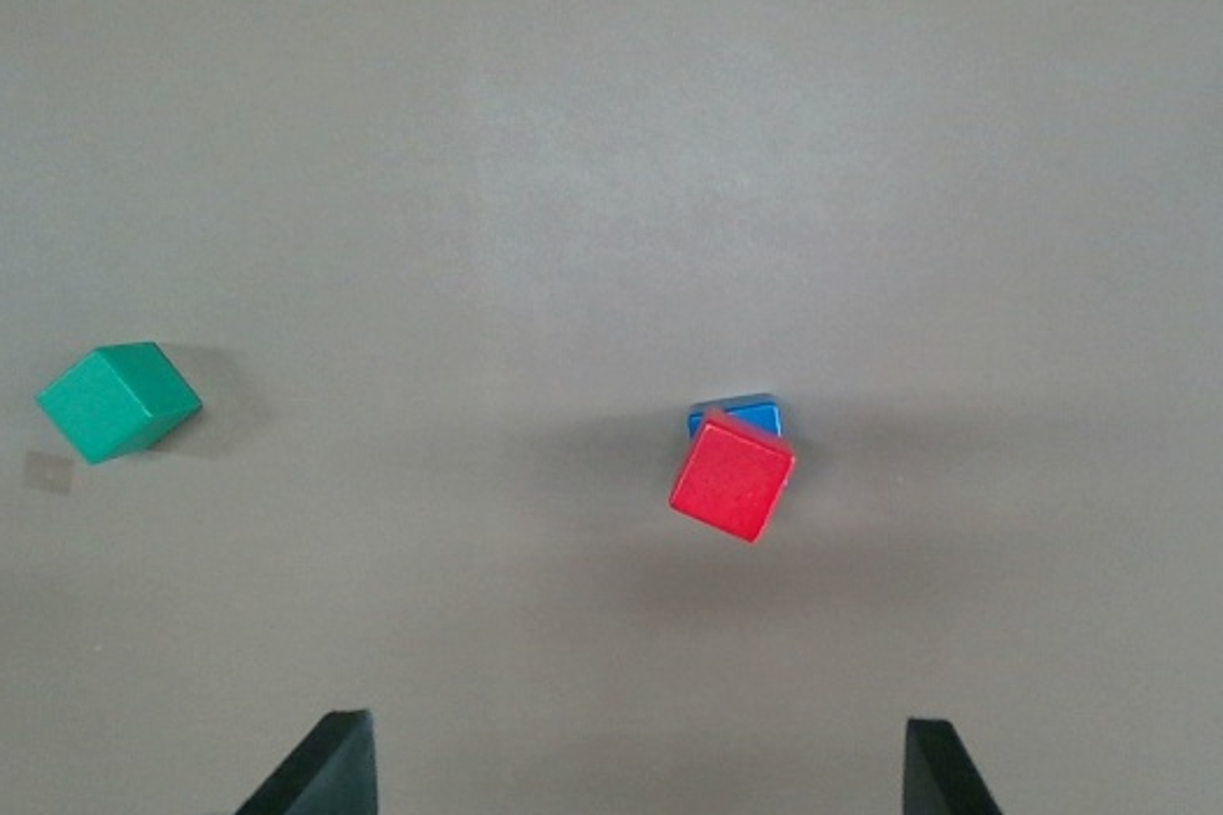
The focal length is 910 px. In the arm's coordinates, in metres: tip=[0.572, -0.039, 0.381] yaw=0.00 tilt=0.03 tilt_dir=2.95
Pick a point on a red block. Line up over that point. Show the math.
Red block: at (734, 473)
Going straight down, the gripper lands at: (694, 466)
Offset right in the picture ≈ 0.020 m
Offset up in the picture ≈ -0.005 m
Picture right, in the arm's axes = (cos(yaw), sin(yaw)) = (cos(0.00), sin(0.00)) = (1.000, 0.000)
Picture up, in the arm's axes = (-sin(yaw), cos(yaw)) = (0.000, 1.000)
Move = offset right * picture right + offset up * picture up = 0.020 * (1.000, 0.000) + (-0.005) * (0.000, 1.000) = (0.020, -0.005) m
New position = tip + move = (0.572, -0.039) + (0.020, -0.005) = (0.592, -0.044) m
Distance to move = sqrt(0.020^2 + (-0.005)^2) = 0.021 m
Lined up to begin with (within 0.02 m)? 0.021 >= 0.02, so no
